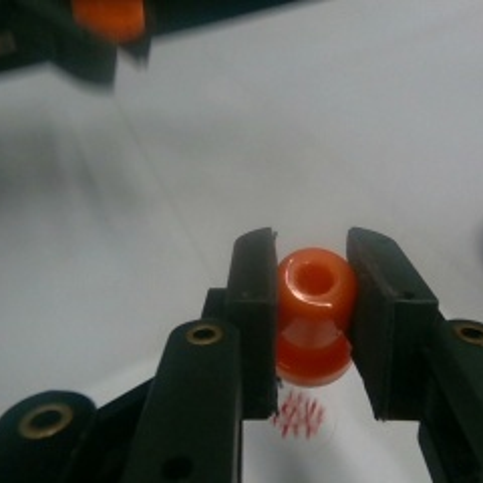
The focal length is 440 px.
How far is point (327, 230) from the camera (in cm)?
20.5
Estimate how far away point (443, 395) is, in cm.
6.8
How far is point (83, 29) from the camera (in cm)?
15.8
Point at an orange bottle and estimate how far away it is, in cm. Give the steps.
Pixel: (316, 284)
Edges: (314, 385), (317, 248)
Span in the image = √((317 − 314)² + (385 − 248)²) = 137 px
Real span ≈ 3.0 cm
Distance = focal length × real span / span in the image = 440 × 3.0 / 137 = 9.6 cm
